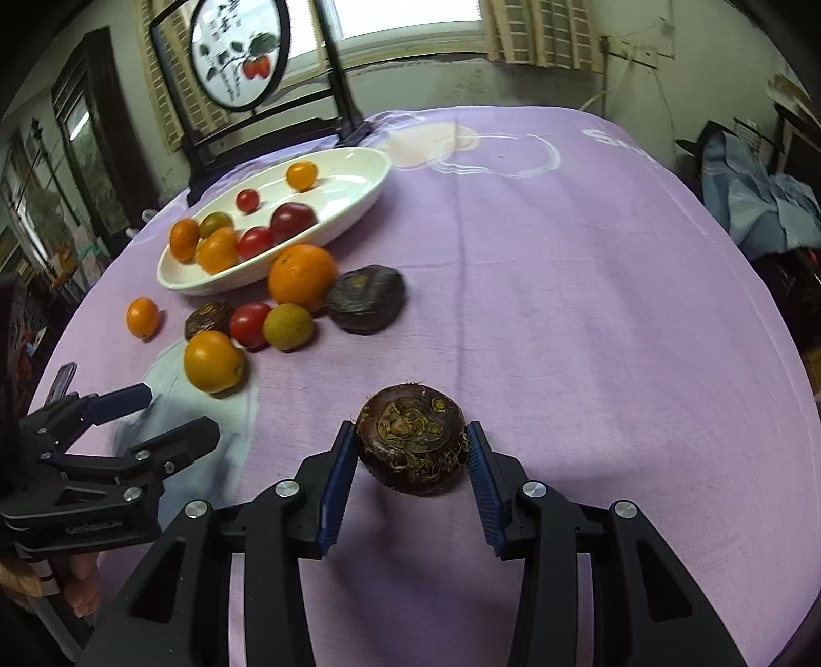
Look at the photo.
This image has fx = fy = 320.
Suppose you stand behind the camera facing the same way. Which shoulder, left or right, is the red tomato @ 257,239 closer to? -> Left
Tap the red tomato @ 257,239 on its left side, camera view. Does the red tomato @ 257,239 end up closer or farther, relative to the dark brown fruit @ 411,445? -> Closer
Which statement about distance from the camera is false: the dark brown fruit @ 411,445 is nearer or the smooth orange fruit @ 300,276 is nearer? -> The smooth orange fruit is nearer
